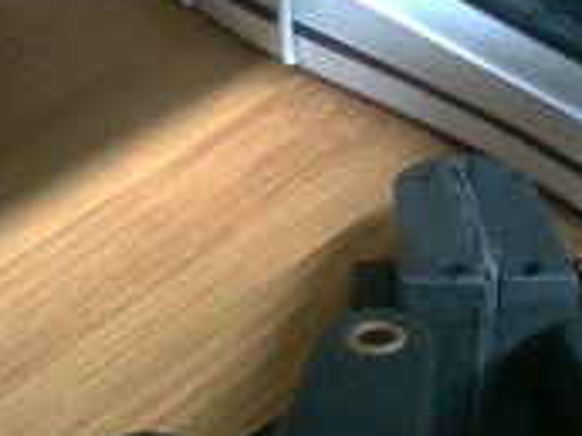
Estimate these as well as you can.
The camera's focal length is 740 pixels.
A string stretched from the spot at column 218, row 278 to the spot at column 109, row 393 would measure 23mm.
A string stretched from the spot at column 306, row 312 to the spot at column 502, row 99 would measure 47mm.
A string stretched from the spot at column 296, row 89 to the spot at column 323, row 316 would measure 48mm.
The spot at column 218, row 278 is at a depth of 119mm.
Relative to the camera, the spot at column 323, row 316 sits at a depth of 114mm.
